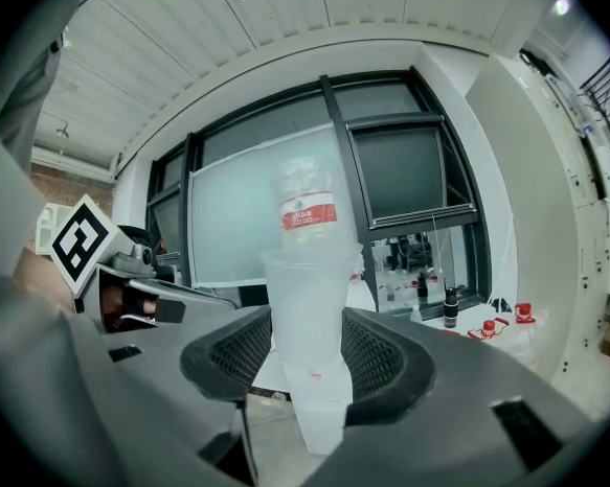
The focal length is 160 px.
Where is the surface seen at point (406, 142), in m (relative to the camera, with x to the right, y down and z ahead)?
(0.829, -0.820, 1.008)

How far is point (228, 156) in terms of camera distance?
1.392m

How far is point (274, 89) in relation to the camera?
116.5 cm

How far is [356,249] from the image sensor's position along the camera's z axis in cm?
51.8

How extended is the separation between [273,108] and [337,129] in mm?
877

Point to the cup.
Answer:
[303,283]

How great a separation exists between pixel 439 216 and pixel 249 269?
149.8cm

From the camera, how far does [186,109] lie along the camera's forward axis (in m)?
1.155

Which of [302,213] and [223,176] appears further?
[223,176]

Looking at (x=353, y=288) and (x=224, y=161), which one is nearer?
(x=353, y=288)

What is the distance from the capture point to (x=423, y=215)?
88.1 cm

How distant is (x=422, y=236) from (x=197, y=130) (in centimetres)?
274.7

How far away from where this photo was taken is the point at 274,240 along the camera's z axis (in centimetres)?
124.1

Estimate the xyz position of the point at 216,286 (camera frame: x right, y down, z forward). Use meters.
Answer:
(-0.852, 0.423, 1.401)

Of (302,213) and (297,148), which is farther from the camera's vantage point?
(297,148)

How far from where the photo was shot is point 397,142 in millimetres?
1029

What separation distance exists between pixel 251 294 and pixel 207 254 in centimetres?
60.3

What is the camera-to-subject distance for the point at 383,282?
126.9cm
